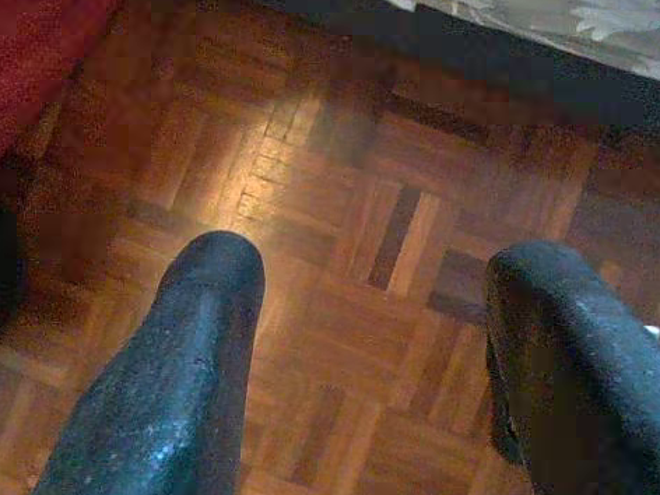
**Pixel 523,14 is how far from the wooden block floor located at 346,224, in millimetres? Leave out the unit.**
325

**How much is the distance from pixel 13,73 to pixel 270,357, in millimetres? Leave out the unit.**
432

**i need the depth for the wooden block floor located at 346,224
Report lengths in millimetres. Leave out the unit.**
693

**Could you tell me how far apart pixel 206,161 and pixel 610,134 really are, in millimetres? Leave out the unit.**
495

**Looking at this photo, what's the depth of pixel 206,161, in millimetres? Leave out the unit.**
710

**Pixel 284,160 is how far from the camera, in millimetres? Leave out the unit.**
701

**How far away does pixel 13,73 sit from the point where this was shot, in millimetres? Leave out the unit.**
596

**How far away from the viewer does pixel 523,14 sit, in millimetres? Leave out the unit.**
446

